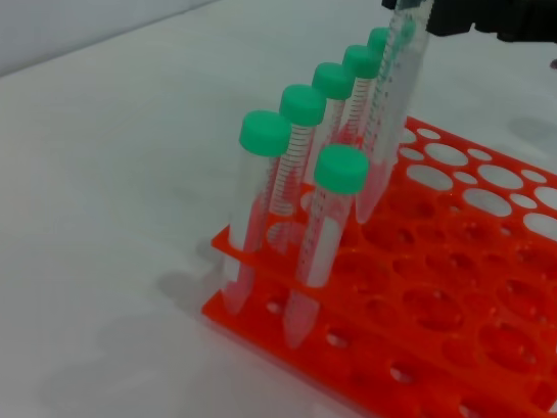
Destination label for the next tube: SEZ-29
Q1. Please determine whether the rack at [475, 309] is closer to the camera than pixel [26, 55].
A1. yes

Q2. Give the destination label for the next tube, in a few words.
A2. SEZ-29

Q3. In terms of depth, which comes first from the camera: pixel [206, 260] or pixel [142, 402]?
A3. pixel [142, 402]

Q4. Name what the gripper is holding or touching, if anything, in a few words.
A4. a clear conical tube

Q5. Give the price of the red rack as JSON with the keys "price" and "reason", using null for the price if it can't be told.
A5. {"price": null, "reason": "The photo doesn't show what the rack cost."}

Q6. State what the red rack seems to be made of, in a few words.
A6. plastic

